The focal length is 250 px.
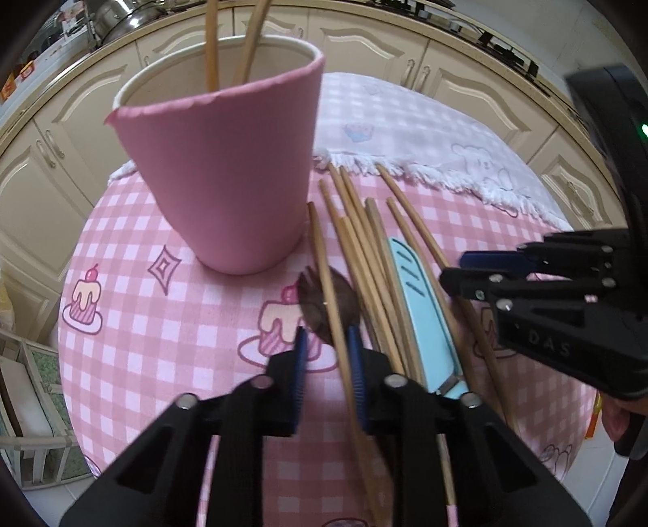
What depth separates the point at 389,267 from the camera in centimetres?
14.5

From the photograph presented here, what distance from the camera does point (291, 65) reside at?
0.079m

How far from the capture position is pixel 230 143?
62mm

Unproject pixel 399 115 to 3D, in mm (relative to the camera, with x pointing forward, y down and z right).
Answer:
(230, -173, 81)

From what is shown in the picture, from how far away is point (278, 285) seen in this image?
14.3cm

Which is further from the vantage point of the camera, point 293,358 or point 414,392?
point 293,358

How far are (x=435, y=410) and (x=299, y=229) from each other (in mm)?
117

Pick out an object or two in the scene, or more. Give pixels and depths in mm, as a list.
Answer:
- pink cup [227, 183]: 76 mm

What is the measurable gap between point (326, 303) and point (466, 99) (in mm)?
712

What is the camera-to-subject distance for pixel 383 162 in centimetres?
18.7

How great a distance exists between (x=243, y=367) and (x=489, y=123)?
774 mm

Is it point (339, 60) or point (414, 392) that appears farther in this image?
point (339, 60)

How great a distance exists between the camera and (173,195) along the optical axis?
7.7cm

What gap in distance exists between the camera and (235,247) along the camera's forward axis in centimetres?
11.4

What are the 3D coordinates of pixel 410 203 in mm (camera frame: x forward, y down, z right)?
(177, -51, 64)

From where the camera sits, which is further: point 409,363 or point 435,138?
point 435,138

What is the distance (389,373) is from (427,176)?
16.5 cm

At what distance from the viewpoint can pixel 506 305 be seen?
3.32 inches
